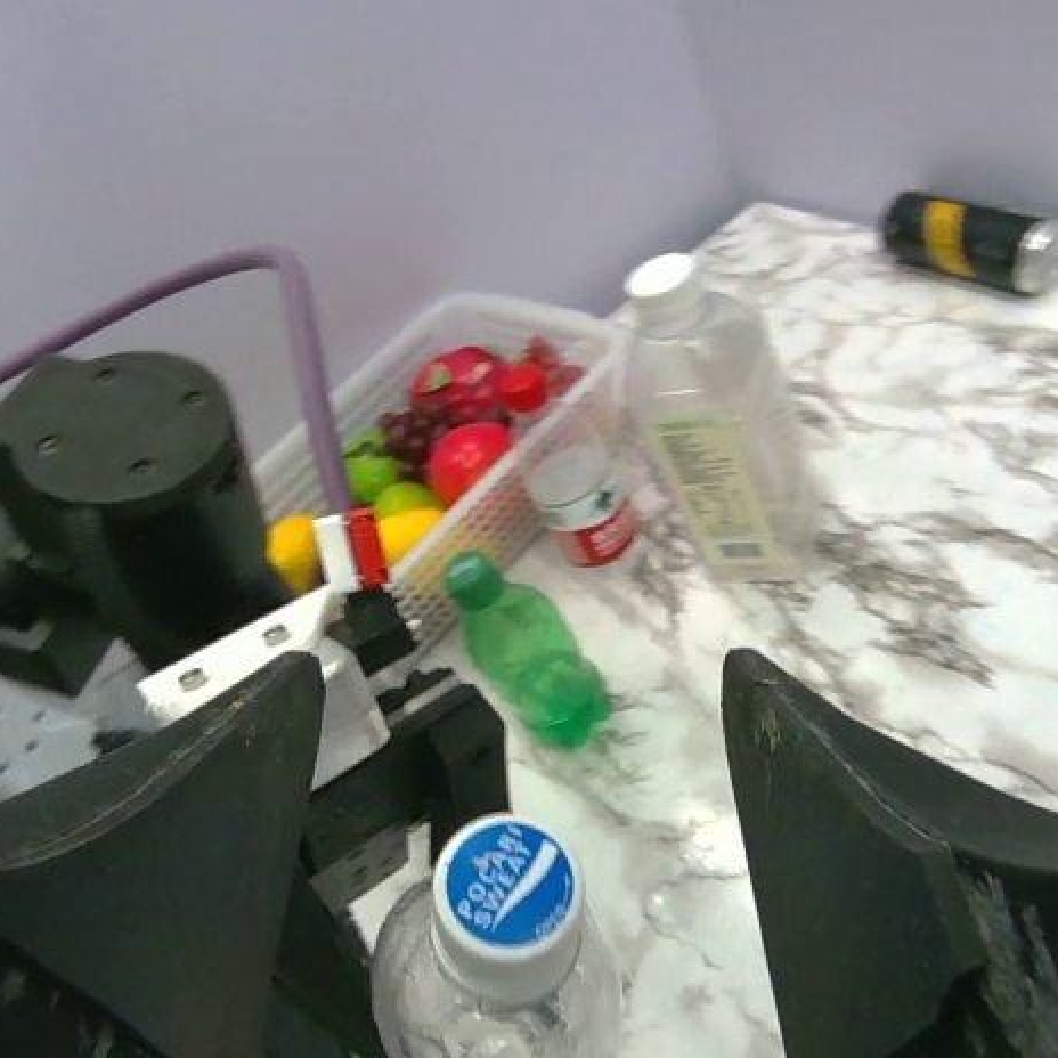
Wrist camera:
farther one between the red-labelled bottle at column 573, row 479 and the Pocari Sweat bottle at column 495, row 981: red-labelled bottle
the blue-and-white cap at column 507, row 879 span across (mm): 28
object width the red-labelled bottle at column 573, row 479 (mm): 61
distance the Pocari Sweat bottle at column 495, row 981 to the blue-and-white cap at column 507, row 879 (mm): 20
estimated width of the small green bottle at column 516, row 632 (mm): 58
the small green bottle at column 516, row 632/the blue-and-white cap at column 507, row 879 closer to camera: blue-and-white cap
